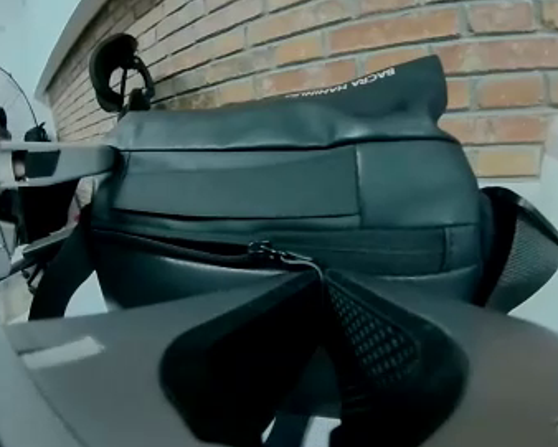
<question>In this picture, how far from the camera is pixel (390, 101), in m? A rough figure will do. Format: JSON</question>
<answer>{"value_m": 0.11}</answer>
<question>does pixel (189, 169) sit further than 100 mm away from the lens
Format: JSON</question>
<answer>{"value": true}</answer>
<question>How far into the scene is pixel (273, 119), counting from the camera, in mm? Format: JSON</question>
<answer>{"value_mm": 139}</answer>
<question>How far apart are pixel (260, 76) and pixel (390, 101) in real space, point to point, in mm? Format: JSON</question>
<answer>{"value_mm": 436}</answer>
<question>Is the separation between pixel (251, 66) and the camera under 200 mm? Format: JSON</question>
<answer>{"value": false}</answer>
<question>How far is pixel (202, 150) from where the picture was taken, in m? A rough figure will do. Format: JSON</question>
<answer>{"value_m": 0.16}</answer>
